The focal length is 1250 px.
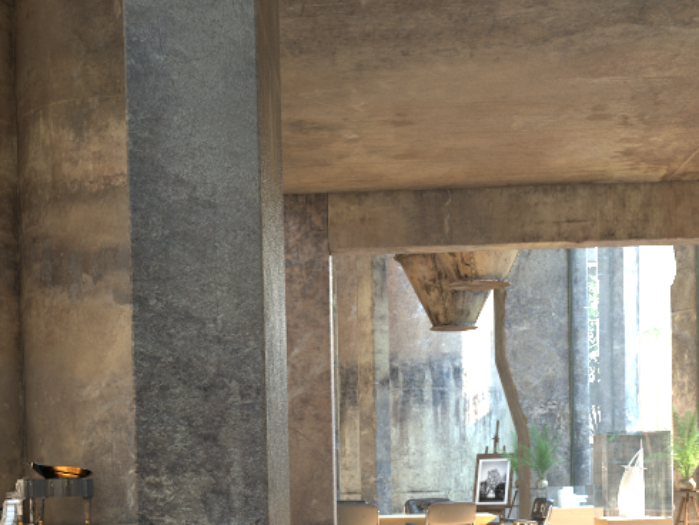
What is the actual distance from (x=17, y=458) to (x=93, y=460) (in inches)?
98.9

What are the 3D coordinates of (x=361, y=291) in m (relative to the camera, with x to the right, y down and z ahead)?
(0.17, 0.43, 18.24)

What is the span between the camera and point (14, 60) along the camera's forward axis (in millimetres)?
28291

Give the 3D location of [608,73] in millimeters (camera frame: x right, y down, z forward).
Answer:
(1737, -1235, 8929)

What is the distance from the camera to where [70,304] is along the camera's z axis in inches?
1016

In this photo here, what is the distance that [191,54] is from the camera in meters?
4.36

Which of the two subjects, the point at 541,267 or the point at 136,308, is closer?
the point at 136,308

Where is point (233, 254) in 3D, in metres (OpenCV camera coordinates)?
(-0.39, -0.02, 4.24)

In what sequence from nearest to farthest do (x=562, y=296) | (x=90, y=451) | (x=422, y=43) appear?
1. (x=422, y=43)
2. (x=562, y=296)
3. (x=90, y=451)

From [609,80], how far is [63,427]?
61.4 ft

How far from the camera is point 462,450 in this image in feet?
83.0

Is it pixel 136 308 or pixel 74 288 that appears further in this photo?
pixel 74 288

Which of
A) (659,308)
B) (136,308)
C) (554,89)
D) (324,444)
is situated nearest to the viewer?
(136,308)

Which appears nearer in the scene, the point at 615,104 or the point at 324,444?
the point at 615,104

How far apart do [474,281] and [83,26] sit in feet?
43.6

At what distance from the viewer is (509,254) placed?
16.5 metres

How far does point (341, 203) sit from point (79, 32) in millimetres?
15985

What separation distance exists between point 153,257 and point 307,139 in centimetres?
613

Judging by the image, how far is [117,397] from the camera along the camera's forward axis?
995 inches

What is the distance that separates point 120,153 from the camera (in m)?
26.1

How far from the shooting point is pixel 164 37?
4.37m

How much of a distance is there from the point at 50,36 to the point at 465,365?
10.8 metres

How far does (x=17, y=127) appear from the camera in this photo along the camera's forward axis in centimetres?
2786
